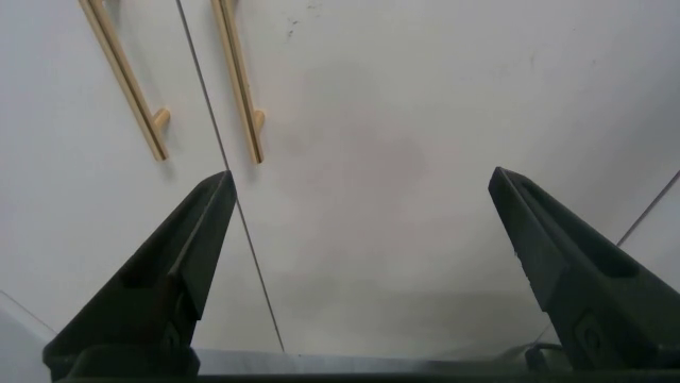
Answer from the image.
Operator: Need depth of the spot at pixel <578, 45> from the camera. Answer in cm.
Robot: 21.9 centimetres.
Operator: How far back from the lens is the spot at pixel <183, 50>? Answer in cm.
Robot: 22.7 centimetres.
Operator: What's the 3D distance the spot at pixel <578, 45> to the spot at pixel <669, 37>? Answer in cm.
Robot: 5.6 centimetres.
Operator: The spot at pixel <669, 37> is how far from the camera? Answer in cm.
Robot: 21.5 centimetres.
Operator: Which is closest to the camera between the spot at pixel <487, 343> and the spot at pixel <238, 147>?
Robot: The spot at pixel <238, 147>.
